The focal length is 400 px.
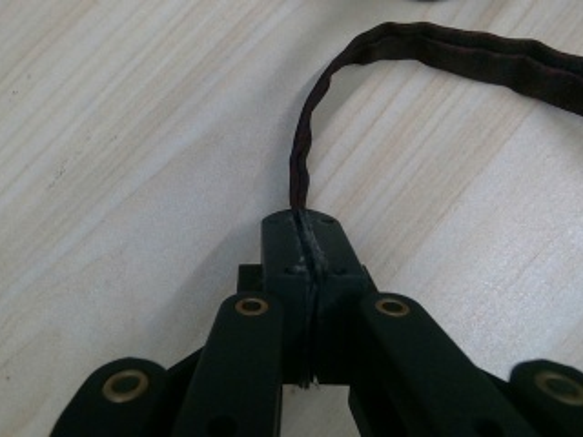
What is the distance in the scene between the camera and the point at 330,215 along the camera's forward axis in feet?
0.367

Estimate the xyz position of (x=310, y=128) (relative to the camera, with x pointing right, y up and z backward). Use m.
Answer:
(0.005, 0.026, -0.117)

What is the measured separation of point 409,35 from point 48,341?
13.7 centimetres

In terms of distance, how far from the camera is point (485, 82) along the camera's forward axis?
11.7cm

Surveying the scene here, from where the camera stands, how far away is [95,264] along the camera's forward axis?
11.3 centimetres

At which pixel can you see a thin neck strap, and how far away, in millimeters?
(461, 55), 115 millimeters

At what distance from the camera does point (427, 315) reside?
73mm

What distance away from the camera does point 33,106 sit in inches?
4.79

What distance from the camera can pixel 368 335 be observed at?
0.232ft

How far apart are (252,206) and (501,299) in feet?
0.235

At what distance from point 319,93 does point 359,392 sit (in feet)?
0.266

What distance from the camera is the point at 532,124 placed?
11.5 cm

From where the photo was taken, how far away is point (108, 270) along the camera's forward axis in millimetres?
113

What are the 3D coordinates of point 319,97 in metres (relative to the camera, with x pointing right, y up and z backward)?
(0.008, 0.036, -0.117)

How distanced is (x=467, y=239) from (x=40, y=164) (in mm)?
129
